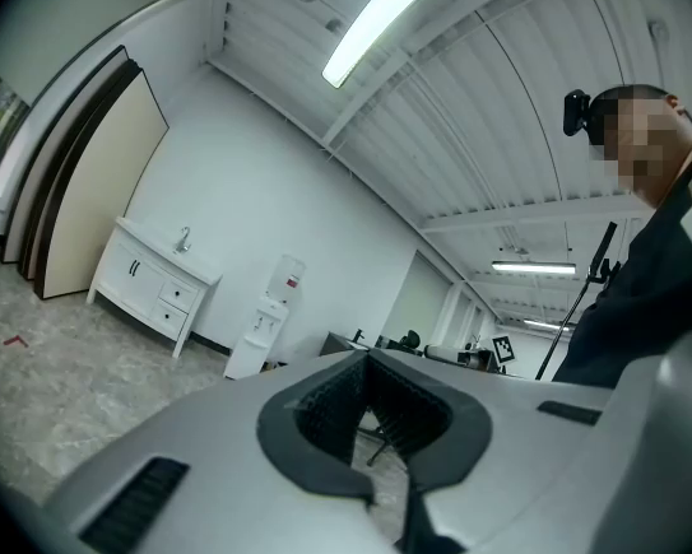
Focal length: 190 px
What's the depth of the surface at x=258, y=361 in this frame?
about 176 cm

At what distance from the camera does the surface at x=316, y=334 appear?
about 250 cm

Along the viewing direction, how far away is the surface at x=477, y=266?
about 344 cm

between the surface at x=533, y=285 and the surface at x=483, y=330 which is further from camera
the surface at x=483, y=330

